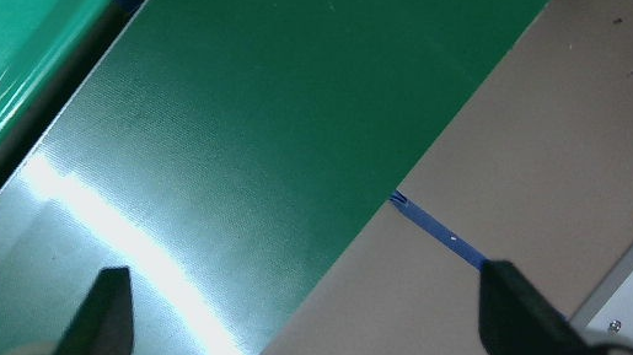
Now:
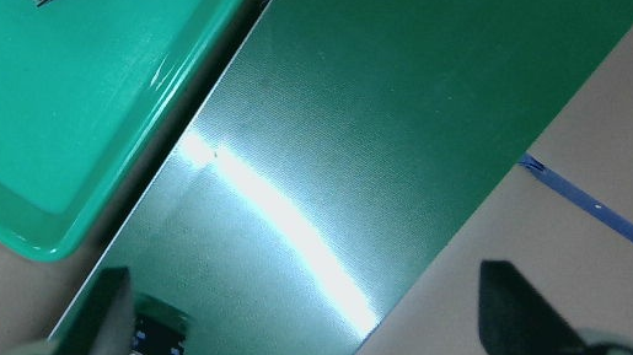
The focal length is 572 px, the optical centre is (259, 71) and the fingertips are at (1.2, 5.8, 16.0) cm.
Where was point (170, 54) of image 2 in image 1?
[12, 66]
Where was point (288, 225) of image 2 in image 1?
[146, 262]
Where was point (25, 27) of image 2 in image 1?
out of view
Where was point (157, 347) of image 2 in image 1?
out of view
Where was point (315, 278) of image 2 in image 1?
[178, 318]
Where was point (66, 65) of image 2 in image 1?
out of view
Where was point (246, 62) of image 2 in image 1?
[102, 78]
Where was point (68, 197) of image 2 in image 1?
out of view
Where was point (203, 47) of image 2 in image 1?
[54, 59]
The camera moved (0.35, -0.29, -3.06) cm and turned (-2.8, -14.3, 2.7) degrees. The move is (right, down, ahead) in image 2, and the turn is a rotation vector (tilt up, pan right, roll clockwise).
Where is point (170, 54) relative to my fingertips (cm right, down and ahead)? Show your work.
Match in image 1: (12, 66)
Lens distortion: small
With the camera's turn undone = (12, 66) rotated by (2.8, 14.3, -2.7) degrees = (167, 47)
Shift in y = 47 - 54 = -7 px, too small to triangulate
Depth ≈ 34.9 cm
Right of the camera = (x - centre x) * depth / focal length = (170 - 259) * 34.9 / 572 = -5.4 cm
Down from the camera = (y - centre y) * depth / focal length = (54 - 71) * 34.9 / 572 = -1.0 cm
From the fingertips = (right, down, depth) - fingertips = (-5.4, -1.0, 34.9) - (1.2, 5.8, 16.0) = (-6.6, -6.8, 18.9) cm
Is that point where the fingertips would close? no
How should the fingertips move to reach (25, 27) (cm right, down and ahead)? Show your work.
Match in image 1: out of view, so can't triangulate
Depth ≈ 35.5 cm
Right of the camera = (x - centre x) * depth / focal length = (25 - 259) * 35.5 / 572 = -14.5 cm
Down from the camera = (y - centre y) * depth / focal length = (27 - 71) * 35.5 / 572 = -2.7 cm
From the fingertips = (right, down, depth) - fingertips = (-14.5, -2.7, 35.5) - (1.2, 5.8, 16.0) = (-15.7, -8.5, 19.5) cm
Is that point where the fingertips would close? no
